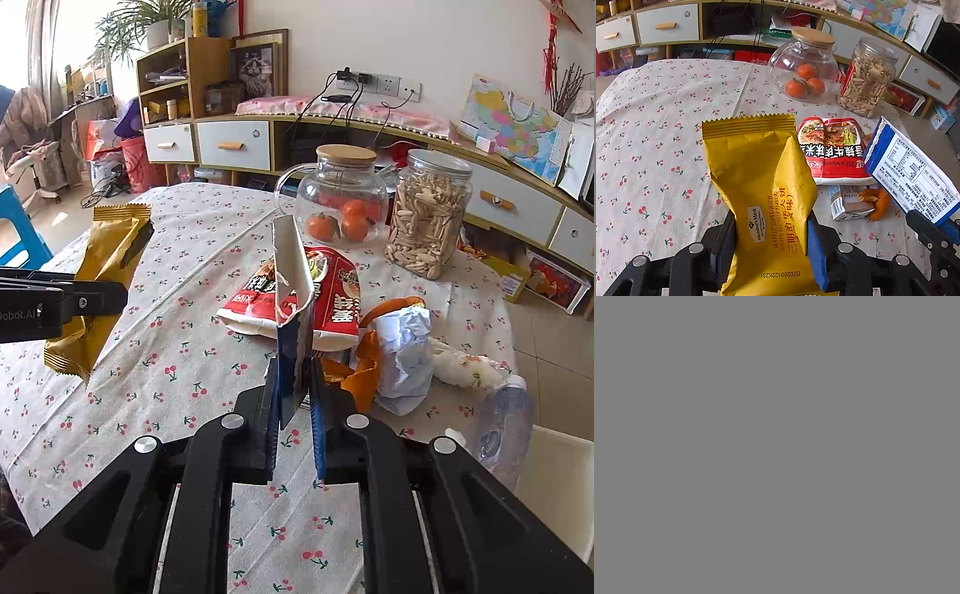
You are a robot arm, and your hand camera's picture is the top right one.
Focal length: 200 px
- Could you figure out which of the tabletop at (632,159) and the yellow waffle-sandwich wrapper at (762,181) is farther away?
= tabletop
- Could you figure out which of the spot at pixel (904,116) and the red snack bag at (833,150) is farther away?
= spot at pixel (904,116)
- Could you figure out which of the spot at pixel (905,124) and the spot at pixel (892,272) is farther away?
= spot at pixel (905,124)
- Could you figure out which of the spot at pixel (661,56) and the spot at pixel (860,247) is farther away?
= spot at pixel (661,56)
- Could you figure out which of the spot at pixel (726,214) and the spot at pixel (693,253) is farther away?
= spot at pixel (726,214)
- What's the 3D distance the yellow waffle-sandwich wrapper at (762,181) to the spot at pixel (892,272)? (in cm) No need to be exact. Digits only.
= 9
